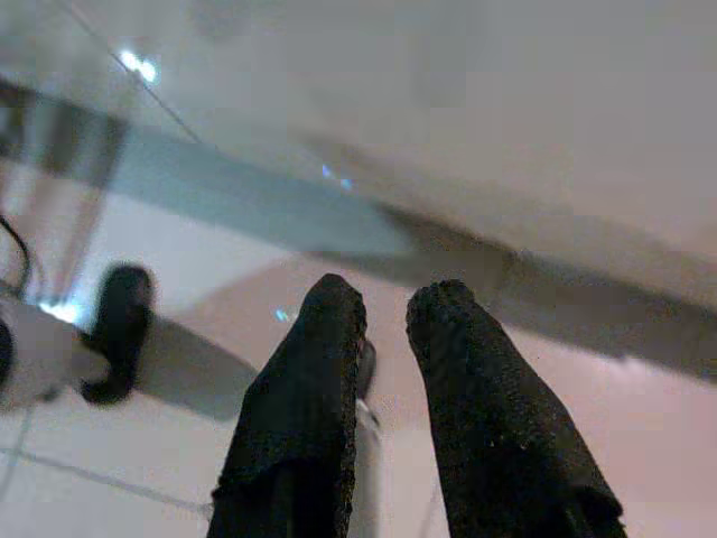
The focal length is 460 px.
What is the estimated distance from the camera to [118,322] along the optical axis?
0.58 metres

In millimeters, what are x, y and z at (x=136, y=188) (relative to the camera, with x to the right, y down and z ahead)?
(-317, -108, 641)

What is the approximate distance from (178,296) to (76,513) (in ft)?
1.13

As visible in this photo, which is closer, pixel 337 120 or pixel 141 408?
pixel 337 120

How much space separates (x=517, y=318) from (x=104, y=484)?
2.090ft

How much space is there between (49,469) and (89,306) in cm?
23.9

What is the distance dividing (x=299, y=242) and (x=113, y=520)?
1.574ft

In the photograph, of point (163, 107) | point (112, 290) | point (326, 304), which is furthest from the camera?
point (112, 290)

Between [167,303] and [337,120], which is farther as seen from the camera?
[167,303]

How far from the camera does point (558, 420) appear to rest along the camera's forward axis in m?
0.06

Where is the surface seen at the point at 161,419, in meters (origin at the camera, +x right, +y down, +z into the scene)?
(-0.279, 0.223, 0.639)

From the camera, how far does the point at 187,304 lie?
0.64 metres

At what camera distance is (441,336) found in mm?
82

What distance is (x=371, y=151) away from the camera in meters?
0.38

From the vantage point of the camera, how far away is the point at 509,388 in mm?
65

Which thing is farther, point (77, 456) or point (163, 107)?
point (77, 456)

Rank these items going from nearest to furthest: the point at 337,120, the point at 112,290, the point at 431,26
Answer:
the point at 431,26, the point at 337,120, the point at 112,290

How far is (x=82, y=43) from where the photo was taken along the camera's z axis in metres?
0.37

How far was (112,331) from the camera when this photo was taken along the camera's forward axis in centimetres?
57.7

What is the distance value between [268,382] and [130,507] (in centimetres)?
73.1

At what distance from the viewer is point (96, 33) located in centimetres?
33.7

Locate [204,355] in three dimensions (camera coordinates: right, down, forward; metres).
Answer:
(-0.219, 0.132, 0.641)

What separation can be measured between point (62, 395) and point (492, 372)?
745 millimetres
